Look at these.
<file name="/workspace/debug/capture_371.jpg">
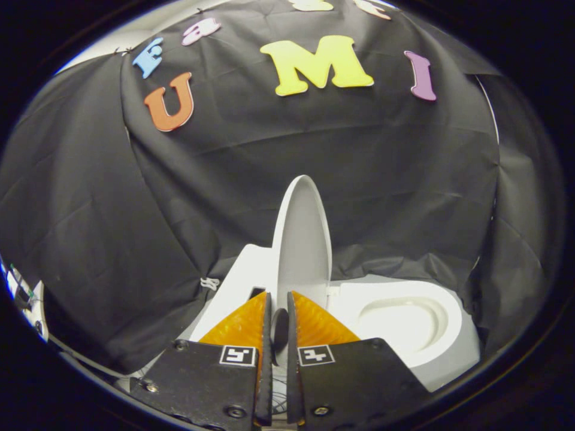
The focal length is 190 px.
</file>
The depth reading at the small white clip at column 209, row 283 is 52.7 inches.
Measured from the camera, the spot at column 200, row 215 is 44.4 inches away.
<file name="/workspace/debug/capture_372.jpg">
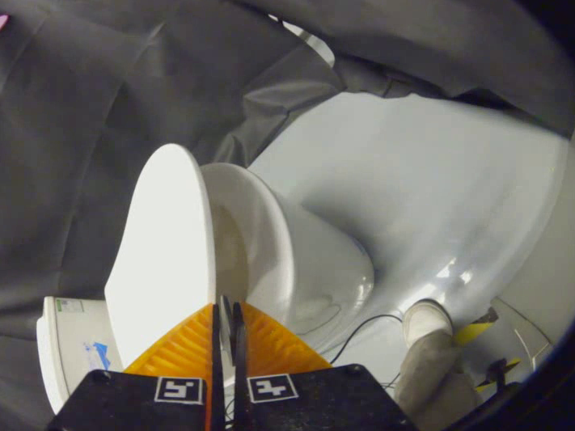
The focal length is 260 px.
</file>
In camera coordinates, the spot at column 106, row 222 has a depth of 32.8 inches.
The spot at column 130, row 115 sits 26.3 inches from the camera.
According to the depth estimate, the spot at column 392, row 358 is 21.4 inches from the camera.
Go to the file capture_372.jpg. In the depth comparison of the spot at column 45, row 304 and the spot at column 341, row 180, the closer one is the spot at column 45, row 304.
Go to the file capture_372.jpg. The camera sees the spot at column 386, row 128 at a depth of 26.8 inches.
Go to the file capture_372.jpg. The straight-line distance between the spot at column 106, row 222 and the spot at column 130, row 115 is 19.3 inches.
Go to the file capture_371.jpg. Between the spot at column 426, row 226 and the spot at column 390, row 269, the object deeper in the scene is the spot at column 390, row 269.
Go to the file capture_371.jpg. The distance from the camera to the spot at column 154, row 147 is 30.7 inches.
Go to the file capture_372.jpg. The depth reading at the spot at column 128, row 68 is 21.7 inches.
